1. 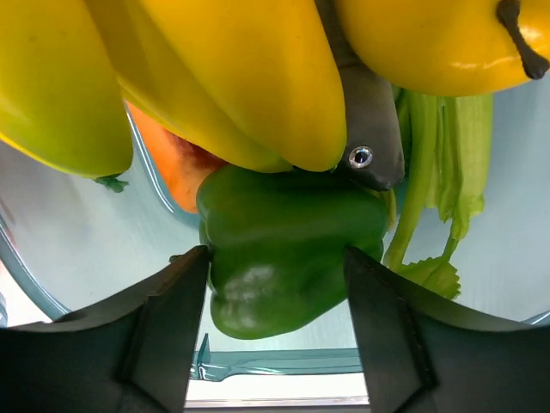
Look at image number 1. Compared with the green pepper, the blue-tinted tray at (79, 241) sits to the left in the photo.
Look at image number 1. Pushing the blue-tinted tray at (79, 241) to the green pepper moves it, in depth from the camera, closer
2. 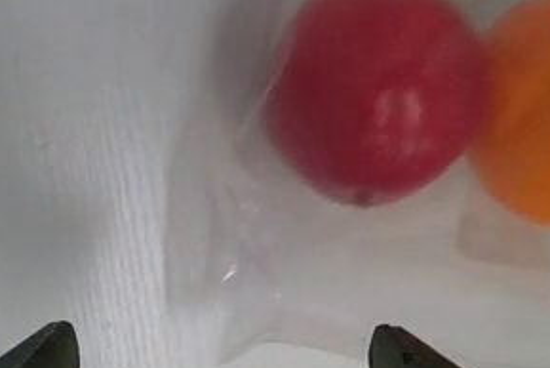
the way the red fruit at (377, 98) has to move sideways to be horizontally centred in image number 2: left.
